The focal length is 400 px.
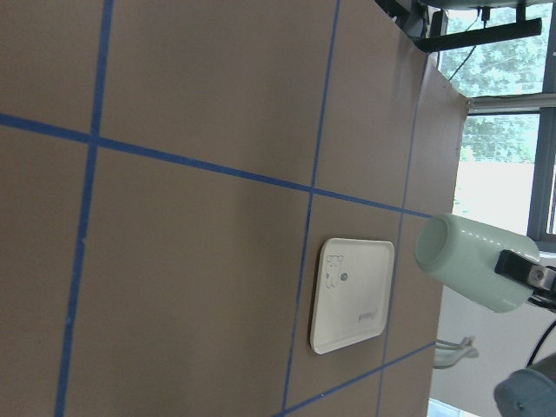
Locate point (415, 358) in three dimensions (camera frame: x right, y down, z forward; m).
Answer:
(0.406, 0.436, 1.187)

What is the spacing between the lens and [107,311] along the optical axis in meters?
0.450

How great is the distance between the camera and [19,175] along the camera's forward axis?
37.0 centimetres

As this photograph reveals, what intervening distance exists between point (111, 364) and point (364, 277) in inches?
22.74

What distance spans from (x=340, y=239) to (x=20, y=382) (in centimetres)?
56.0

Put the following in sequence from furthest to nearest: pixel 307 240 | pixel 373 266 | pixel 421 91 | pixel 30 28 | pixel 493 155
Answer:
pixel 493 155 > pixel 421 91 > pixel 373 266 > pixel 307 240 > pixel 30 28

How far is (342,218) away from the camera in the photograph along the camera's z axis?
80.4 cm

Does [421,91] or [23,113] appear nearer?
[23,113]

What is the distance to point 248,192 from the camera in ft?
1.956

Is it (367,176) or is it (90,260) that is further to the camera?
(367,176)

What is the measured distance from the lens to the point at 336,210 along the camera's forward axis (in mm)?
782

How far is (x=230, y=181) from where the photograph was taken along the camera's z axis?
56.7cm

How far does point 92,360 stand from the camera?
44.3 cm

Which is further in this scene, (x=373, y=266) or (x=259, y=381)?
(x=373, y=266)

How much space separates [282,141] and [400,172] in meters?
0.443

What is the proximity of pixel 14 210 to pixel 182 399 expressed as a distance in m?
0.330

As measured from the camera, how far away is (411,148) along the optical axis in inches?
39.69

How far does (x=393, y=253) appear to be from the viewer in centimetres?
99.2

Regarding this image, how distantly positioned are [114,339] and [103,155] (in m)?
0.207

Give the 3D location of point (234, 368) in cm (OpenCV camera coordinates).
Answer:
(-6.6, 24.2, 61.6)

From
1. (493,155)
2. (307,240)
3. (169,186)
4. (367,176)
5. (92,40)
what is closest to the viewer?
(92,40)

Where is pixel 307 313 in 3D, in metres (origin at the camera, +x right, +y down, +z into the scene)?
(0.054, 0.190, 0.746)

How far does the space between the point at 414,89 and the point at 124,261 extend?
81.5 cm
